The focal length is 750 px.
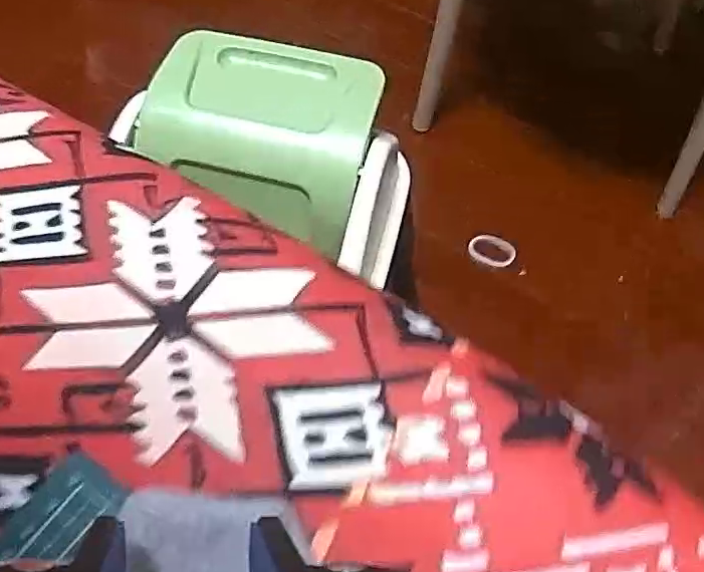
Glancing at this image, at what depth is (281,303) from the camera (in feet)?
0.818

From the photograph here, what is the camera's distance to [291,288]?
25.3 centimetres

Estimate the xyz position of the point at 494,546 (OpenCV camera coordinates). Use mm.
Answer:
(45, 75, 210)

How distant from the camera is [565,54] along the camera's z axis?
107.8 cm

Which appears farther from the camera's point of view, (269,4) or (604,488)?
(269,4)

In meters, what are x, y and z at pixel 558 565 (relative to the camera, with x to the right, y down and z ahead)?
(0.066, 0.082, 0.210)

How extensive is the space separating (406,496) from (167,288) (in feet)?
0.347

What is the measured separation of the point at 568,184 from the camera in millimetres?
938

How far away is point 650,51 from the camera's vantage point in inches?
43.72

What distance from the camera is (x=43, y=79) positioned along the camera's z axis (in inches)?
37.82

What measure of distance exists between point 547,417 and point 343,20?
37.27 inches

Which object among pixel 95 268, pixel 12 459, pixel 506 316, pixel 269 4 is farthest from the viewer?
pixel 269 4

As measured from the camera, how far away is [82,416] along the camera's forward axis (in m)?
0.219

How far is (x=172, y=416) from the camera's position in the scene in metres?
0.222

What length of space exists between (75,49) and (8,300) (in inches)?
34.71

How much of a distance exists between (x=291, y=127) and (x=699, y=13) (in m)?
0.995

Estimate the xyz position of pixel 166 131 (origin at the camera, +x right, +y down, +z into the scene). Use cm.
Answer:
(-13.3, -11.5, 52.9)

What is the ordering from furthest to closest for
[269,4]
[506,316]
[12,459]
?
[269,4], [506,316], [12,459]

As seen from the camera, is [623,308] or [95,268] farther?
[623,308]

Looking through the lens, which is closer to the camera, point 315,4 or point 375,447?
point 375,447

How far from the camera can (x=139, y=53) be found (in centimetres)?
100.2

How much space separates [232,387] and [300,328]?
31 mm

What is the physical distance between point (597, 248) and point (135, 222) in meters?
0.736
